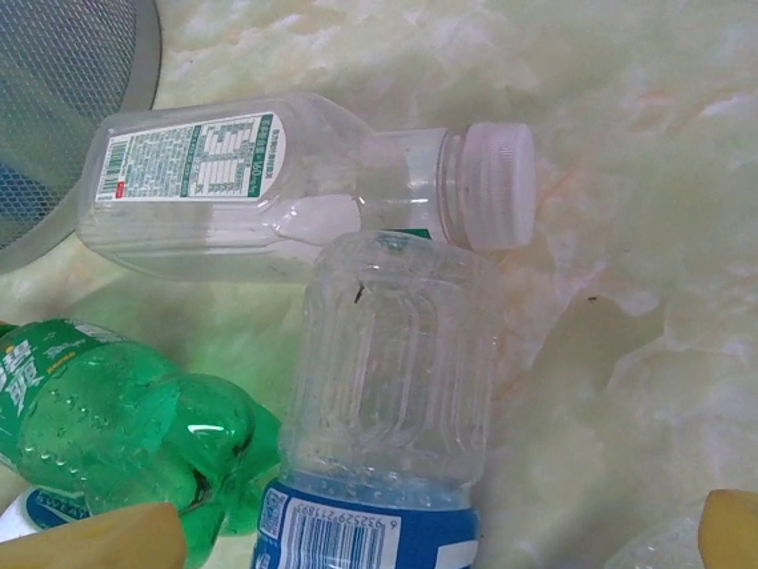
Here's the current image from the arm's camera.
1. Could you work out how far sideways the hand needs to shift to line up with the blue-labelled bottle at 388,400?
Looks like 13 millimeters to the left.
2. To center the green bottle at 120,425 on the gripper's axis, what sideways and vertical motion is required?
You'd move 98 millimeters to the left and 25 millimeters down.
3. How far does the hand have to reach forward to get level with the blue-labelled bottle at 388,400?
Roughly 45 millimeters.
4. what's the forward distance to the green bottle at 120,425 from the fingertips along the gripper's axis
Something like 62 millimeters.
